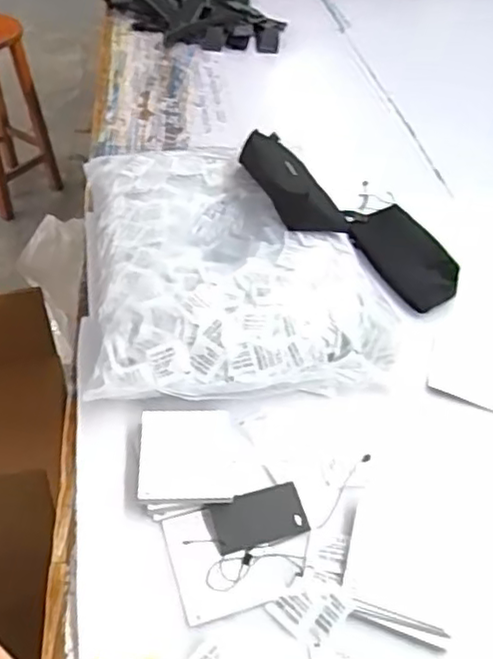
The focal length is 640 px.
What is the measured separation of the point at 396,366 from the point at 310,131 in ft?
3.35

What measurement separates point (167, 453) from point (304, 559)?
0.17 metres

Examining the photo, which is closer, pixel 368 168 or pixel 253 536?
pixel 253 536

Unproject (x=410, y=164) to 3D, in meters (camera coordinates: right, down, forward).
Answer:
(0.416, -0.418, 1.618)

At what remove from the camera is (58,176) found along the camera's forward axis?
2.40 metres

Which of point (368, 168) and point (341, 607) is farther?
point (368, 168)

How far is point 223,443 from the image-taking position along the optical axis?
27.12 inches

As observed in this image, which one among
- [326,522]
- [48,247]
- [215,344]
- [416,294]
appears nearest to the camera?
[326,522]

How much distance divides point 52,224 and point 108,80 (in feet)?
1.11

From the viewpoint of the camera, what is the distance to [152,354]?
695mm

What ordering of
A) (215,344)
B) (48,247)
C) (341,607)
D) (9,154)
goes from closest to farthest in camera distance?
(341,607), (215,344), (48,247), (9,154)

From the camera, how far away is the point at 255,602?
58.1cm

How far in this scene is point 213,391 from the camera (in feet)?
2.31

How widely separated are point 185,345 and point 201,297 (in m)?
0.06

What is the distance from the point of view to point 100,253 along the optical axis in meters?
0.80

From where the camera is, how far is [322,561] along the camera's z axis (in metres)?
0.61

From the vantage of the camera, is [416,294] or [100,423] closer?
[100,423]

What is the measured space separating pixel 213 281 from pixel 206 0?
126.4 centimetres

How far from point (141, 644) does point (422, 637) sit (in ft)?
0.78

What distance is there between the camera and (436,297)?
0.86 meters

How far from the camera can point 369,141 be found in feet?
5.34

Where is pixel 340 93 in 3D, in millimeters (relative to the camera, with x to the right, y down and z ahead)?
(246, -615, 1647)

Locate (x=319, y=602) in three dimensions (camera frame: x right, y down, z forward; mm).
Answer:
(63, 236, 575)
